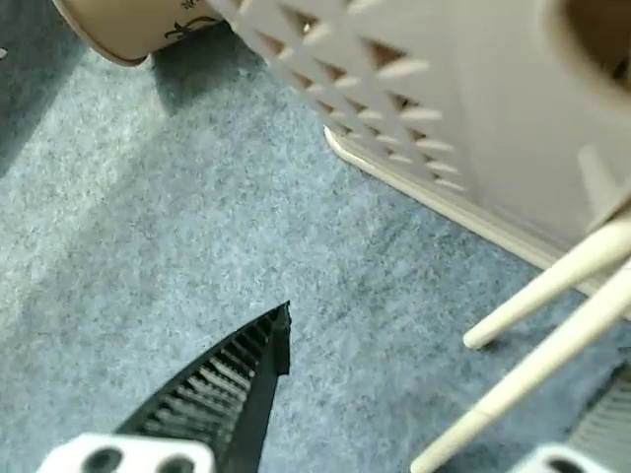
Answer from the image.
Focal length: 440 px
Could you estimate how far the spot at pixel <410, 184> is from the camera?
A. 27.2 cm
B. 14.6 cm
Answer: B
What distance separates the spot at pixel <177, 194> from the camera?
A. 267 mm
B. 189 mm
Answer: B
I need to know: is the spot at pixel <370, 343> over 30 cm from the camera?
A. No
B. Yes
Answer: A
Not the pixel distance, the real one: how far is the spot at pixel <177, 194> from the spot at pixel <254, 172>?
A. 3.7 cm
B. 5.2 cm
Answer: A
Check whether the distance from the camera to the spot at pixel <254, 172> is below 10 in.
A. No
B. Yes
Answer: B
